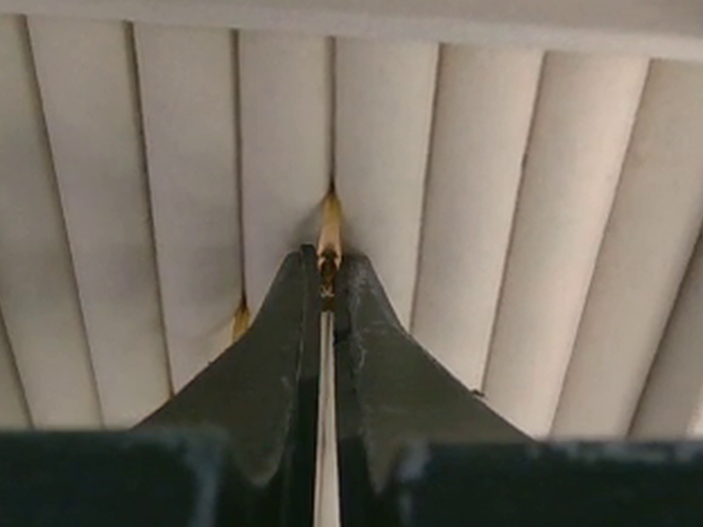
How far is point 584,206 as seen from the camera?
0.140 meters

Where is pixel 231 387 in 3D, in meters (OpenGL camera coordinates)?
(-0.012, -0.012, -0.089)

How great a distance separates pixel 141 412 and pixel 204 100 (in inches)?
3.01

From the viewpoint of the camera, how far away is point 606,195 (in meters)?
0.140

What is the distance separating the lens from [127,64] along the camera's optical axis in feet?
0.420

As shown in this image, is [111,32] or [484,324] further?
[484,324]

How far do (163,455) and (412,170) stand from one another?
10.5 cm

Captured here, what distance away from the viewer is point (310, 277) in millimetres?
128

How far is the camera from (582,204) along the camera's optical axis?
140 mm

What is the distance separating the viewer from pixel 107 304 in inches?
6.38

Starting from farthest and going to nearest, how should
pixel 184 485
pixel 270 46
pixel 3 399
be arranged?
pixel 3 399
pixel 270 46
pixel 184 485

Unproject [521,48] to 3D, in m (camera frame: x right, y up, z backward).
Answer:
(0.023, 0.030, -0.120)

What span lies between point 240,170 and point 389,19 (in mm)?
39

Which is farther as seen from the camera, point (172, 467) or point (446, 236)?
point (446, 236)

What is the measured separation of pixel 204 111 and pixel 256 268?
0.032 m

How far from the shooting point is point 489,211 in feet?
0.465

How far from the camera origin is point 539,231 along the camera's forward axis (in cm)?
14.4
